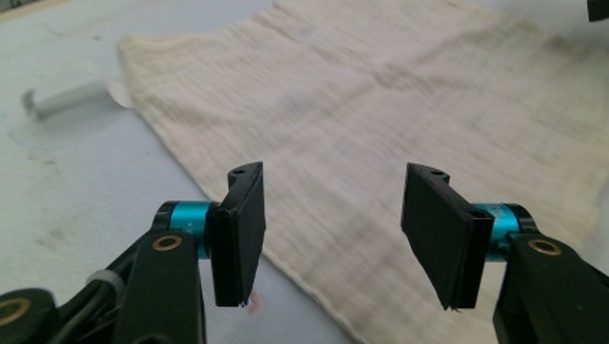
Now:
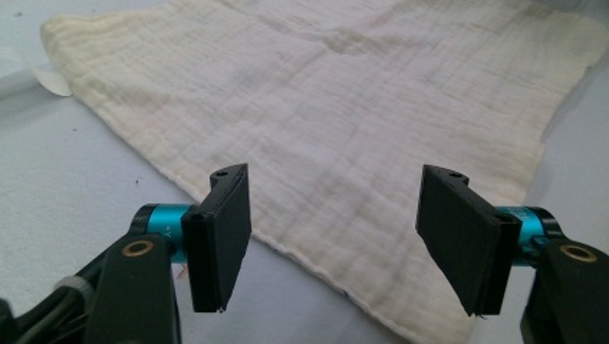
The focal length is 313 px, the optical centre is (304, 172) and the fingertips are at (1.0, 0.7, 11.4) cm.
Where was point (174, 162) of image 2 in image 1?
[216, 183]
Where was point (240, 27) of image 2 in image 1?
[292, 56]
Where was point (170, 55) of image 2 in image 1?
[223, 78]
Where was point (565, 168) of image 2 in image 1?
out of view
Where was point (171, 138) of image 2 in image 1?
[216, 158]
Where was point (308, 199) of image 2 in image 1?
[337, 240]
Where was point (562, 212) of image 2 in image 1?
out of view
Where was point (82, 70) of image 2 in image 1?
[144, 86]
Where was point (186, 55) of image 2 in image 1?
[238, 78]
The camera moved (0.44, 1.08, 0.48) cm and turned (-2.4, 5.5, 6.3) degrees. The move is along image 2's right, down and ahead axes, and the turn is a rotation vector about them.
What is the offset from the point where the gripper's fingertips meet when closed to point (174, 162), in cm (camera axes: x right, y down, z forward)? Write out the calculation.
Match in image 1: (216, 183)
Lens distortion: small
With the camera's turn undone = (216, 183) rotated by (2.4, -5.5, -6.3) degrees = (184, 182)
Parallax in y = 182 − 162 = 20 px
Pixels from centre = 182 − 172 = 10 px
Depth = (focal length × move down − pixels from centre × move ahead) / parallax = (313 × 1.08 − 10 × 0.48) / 20 = (338.04 − 4.8) / 20 = 333.24 / 20 = 16.7 cm
Right of the camera = (x − centre x) × depth / focal length = (174 − 304) × 16.7 / 313 = -6.9 cm
Down from the camera = (y − centre y) × depth / focal length = (162 − 172) × 16.7 / 313 = -0.5 cm
Offset = (right, down, depth) − fingertips = (-6.9, -0.5, 16.7) − (1.0, 0.7, 11.4) = (-7.9, -1.2, 5.3) cm
Between the fingers? no
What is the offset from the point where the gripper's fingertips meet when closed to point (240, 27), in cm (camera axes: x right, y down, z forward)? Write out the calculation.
Match in image 1: (292, 56)
Lens distortion: small
With the camera's turn undone = (292, 56) rotated by (2.4, -5.5, -6.3) degrees = (248, 43)
Parallax in y = 43 − 27 = 16 px
Pixels from centre = 43 − 172 = -129 px
Depth = (focal length × move down − pixels from centre × move ahead) / parallax = (313 × 1.08 − (-129) × 0.48) / 16 = (338.04 − (-61.92)) / 16 = 399.96 / 16 = 25.0 cm
Right of the camera = (x − centre x) × depth / focal length = (240 − 304) × 25.0 / 313 = -5.1 cm
Down from the camera = (y − centre y) × depth / focal length = (27 − 172) × 25.0 / 313 = -11.6 cm
Offset = (right, down, depth) − fingertips = (-5.1, -11.6, 25.0) − (1.0, 0.7, 11.4) = (-6.1, -12.3, 13.6) cm
Between the fingers? no
